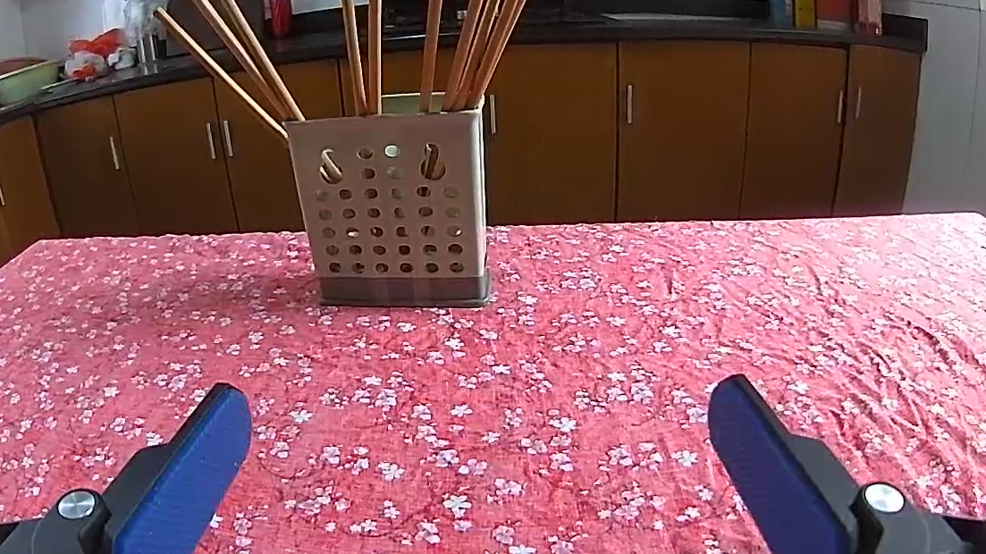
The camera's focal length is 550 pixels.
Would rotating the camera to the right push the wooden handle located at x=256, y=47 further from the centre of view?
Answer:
Yes
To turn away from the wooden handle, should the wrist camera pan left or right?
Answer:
Right
